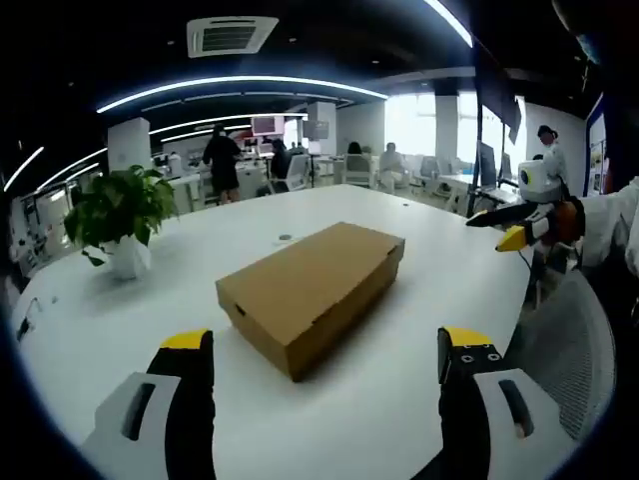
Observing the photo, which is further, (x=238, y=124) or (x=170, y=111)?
(x=238, y=124)

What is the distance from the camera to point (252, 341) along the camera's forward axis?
0.25 meters

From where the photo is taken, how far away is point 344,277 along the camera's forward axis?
278 mm

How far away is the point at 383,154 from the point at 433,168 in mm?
1352

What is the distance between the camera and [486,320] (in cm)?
27.7

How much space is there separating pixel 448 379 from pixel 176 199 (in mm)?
3284

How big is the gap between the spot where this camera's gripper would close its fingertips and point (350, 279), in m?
0.15

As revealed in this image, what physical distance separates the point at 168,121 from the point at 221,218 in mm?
6297

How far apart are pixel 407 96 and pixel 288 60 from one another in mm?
3225

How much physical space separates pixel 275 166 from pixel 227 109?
421.7 cm

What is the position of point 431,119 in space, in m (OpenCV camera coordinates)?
(2.573, -2.921, 4.122)

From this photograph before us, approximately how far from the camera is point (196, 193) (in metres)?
2.82

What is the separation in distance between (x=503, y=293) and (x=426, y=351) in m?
0.26

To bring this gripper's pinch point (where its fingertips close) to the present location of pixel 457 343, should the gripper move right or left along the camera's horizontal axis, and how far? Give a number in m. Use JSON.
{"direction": "right", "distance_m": 0.066}

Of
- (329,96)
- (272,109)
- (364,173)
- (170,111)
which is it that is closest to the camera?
(364,173)

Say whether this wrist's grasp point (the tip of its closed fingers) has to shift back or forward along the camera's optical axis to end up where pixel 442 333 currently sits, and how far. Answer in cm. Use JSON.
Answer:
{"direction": "back", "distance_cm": 3.1}

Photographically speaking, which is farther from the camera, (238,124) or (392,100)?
(238,124)

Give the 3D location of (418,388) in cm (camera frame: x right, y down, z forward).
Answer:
(11.5, 18.7, 19.6)

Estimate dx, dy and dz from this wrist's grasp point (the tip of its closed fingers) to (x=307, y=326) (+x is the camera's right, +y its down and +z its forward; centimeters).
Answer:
(-1.8, 3.8, 7.5)

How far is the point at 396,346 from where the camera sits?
0.27m

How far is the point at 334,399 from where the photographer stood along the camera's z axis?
0.20 m

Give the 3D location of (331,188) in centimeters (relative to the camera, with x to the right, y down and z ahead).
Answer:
(2.9, -30.3, 125.6)

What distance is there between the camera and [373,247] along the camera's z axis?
352mm

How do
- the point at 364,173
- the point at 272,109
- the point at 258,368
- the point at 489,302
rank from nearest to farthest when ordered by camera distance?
the point at 258,368, the point at 489,302, the point at 364,173, the point at 272,109

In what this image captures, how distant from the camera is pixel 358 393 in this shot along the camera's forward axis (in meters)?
0.20

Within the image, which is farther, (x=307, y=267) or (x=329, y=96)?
(x=329, y=96)

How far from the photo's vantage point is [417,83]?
361.5 cm
